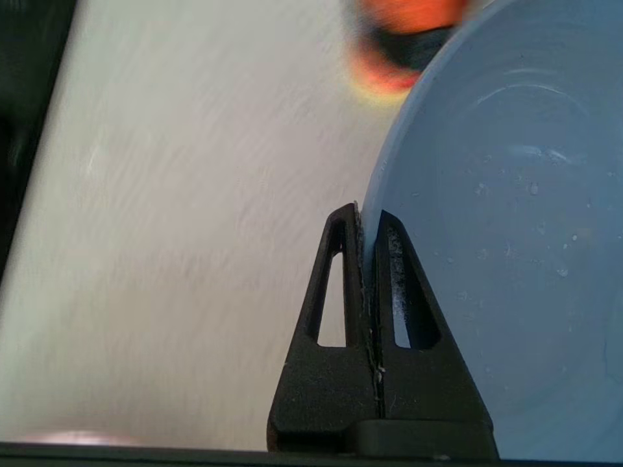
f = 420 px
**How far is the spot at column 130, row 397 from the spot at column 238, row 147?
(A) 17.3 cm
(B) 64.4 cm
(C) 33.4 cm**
(A) 17.3 cm

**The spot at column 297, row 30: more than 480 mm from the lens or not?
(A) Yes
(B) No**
(B) No

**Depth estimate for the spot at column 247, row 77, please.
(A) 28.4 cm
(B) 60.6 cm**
(A) 28.4 cm

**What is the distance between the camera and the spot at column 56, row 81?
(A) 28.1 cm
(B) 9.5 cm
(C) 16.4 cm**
(A) 28.1 cm

